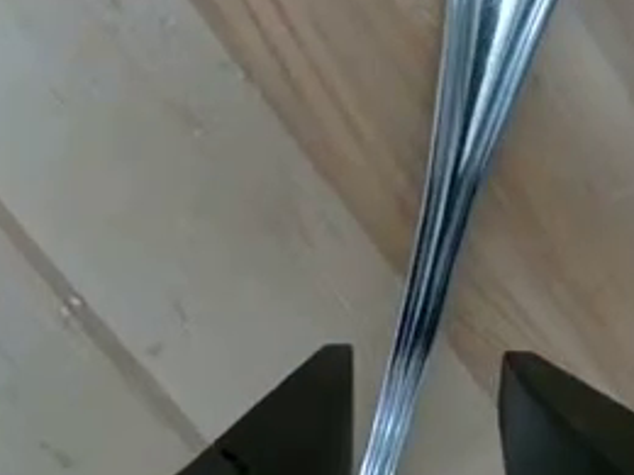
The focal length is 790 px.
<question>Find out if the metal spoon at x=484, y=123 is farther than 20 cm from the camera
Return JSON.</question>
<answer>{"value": false}</answer>
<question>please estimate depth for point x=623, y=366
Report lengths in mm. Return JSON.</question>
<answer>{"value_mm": 125}</answer>
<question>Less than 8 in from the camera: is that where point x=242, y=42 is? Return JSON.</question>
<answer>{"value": true}</answer>
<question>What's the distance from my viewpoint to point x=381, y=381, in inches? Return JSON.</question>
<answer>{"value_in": 5.1}</answer>
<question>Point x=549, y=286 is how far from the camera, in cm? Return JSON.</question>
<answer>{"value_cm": 12.2}</answer>
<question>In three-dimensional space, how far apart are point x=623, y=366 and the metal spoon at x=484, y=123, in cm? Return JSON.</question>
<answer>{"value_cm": 4.6}</answer>
